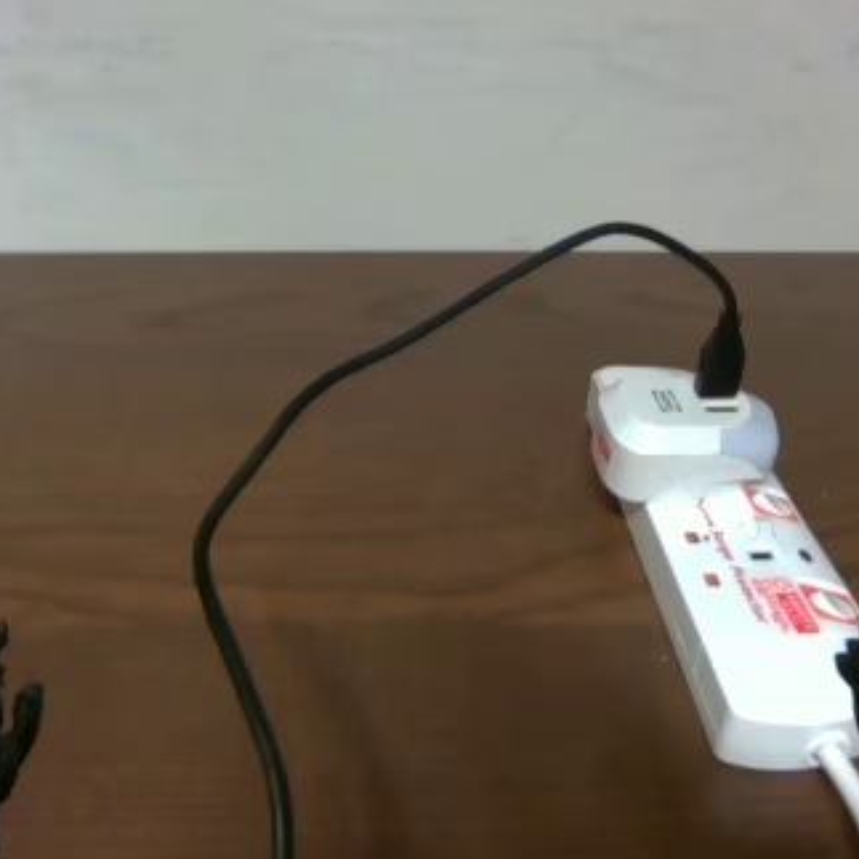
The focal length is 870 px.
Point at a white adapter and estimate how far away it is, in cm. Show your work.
Location: (753, 602)
Edge pixels: (658, 369), (816, 747)
Size in the image = sqrt((816 - 658)^2 + (747 - 369)^2) = 410 px
Physical size: about 15.2 cm
Distance from the camera = focal length * physical size / size in the image = 870 * 15.2 / 410 = 32.3 cm
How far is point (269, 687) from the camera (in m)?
0.30
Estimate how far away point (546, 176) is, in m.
0.59
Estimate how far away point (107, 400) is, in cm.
45.2
